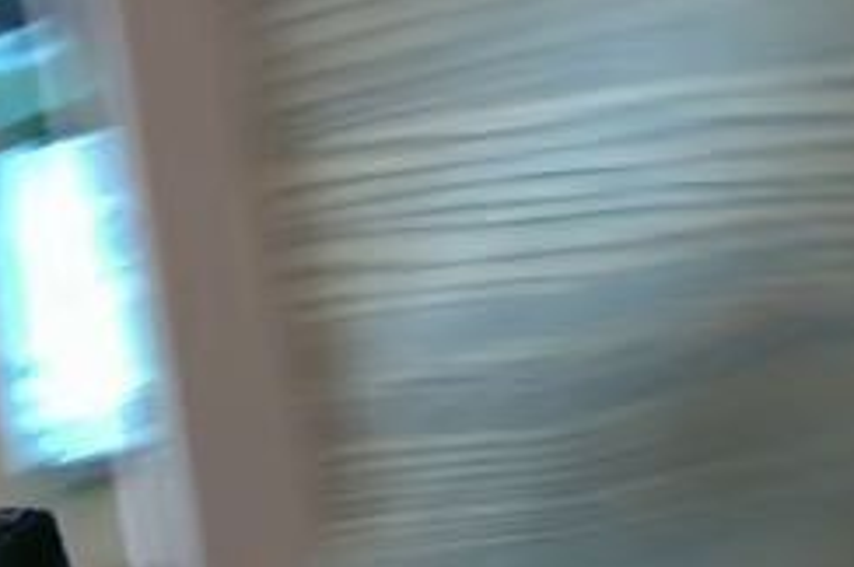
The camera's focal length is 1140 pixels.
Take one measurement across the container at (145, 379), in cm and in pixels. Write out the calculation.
Actual size ≈ 8.5 cm
Edges: (42, 144), (88, 463)
Size in pixels = sqrt((88 - 42)^2 + (463 - 144)^2) = 322 px
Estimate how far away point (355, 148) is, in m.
0.330
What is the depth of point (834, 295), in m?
0.321
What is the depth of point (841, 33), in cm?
32.6
